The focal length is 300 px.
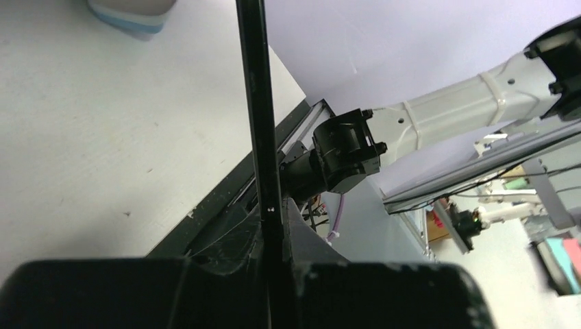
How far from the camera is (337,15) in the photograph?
592 mm

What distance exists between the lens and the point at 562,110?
0.316m

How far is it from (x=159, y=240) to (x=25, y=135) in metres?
0.131

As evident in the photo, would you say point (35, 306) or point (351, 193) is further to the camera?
point (351, 193)

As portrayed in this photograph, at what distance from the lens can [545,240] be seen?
7.217 feet

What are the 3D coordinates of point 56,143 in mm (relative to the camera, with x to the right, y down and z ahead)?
(-188, -20, 237)

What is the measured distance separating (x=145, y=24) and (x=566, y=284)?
294.2cm

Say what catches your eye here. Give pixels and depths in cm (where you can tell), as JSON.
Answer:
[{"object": "light blue case", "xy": [131, 10]}, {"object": "shaft", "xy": [257, 103], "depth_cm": 8.1}]

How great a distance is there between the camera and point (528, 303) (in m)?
2.065

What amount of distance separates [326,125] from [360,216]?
28.9cm

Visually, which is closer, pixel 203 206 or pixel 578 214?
pixel 203 206

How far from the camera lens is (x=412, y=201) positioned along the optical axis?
69.0 cm

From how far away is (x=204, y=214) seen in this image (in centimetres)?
31.9

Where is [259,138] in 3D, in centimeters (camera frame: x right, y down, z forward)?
(-0.8, -0.8, 8.4)

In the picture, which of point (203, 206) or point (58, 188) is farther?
point (203, 206)

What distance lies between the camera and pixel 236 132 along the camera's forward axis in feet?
1.357

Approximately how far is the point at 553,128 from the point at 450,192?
0.215 m

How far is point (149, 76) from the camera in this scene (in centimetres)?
34.0
